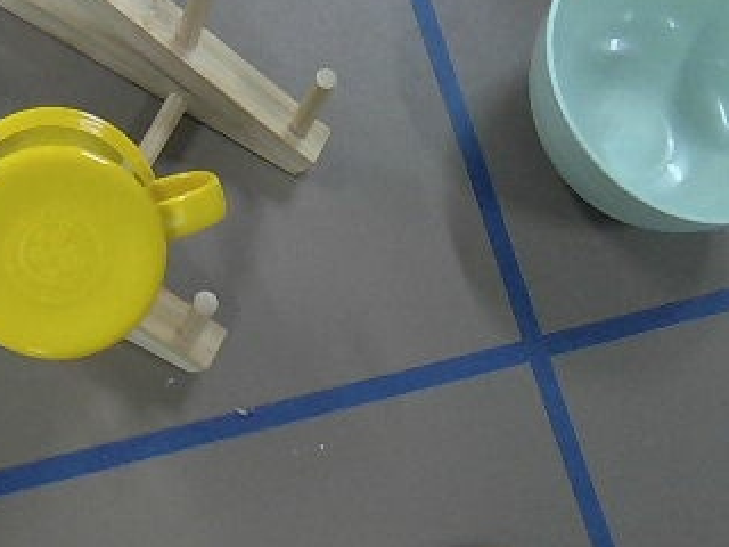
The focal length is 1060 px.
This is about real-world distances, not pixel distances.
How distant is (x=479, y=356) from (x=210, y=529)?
13.0 centimetres

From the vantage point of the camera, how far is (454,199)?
44.9 cm

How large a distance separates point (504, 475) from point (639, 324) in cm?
9.4

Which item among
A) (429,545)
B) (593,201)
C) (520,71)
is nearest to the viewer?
(429,545)

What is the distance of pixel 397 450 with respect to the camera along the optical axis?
0.41 m

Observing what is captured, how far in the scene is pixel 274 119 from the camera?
0.41 m

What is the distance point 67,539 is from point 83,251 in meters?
0.13

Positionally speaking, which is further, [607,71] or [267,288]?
[607,71]

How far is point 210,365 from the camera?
0.40 meters

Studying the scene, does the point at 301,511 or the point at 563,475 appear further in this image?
the point at 563,475

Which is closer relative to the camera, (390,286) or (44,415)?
(44,415)

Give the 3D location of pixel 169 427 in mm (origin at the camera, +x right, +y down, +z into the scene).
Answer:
(-72, 57, 386)

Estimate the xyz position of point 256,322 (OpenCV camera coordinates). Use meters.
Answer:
(-0.042, 0.019, 0.408)

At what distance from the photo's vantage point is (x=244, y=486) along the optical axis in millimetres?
388

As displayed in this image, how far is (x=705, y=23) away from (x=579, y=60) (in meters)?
0.06

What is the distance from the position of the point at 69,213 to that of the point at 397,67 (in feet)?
0.68

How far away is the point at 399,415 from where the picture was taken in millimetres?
414

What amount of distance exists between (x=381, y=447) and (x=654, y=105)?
195 millimetres

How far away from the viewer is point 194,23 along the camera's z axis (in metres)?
0.38

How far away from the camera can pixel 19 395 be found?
372 mm

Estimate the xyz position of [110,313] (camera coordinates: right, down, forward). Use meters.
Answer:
(-0.073, 0.011, 0.300)

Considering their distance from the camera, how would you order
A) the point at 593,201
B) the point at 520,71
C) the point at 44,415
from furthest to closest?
the point at 520,71
the point at 593,201
the point at 44,415

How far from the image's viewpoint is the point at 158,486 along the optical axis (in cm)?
37.9
